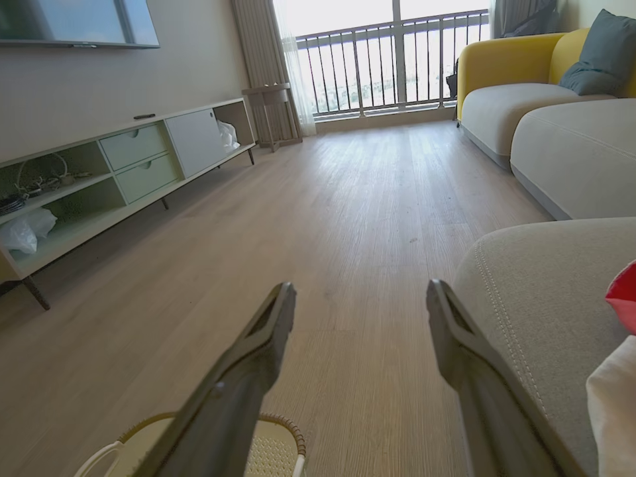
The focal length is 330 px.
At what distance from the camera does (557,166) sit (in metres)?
1.014

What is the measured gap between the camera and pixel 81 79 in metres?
1.869

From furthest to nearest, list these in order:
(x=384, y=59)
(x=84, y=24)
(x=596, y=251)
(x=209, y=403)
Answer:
(x=384, y=59)
(x=84, y=24)
(x=596, y=251)
(x=209, y=403)

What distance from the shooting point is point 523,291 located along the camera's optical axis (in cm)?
33.2

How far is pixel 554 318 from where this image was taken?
282 mm

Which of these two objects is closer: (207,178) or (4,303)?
(4,303)

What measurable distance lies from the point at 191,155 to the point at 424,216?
4.607 feet

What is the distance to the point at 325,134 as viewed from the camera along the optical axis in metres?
3.829

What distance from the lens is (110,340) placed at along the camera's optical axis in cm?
103.6

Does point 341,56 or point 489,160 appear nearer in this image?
point 489,160

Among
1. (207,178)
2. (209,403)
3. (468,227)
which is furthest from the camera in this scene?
(207,178)

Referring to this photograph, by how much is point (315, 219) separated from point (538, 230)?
117.6 centimetres

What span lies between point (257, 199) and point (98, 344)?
1165 millimetres

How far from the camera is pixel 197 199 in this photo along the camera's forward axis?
2252 millimetres

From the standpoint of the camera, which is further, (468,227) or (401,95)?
(401,95)

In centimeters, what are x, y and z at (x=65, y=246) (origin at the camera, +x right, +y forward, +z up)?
(-92.6, 133.2, -3.1)

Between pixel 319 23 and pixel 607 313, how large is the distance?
4.176 m

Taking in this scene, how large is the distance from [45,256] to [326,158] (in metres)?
1.921

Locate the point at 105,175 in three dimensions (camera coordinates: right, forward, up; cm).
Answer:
(-89.5, 151.4, 26.4)

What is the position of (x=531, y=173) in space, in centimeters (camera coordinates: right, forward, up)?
(84.2, 122.5, 25.7)

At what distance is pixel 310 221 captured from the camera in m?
1.556

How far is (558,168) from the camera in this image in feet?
3.295

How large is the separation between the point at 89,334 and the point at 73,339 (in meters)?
0.042
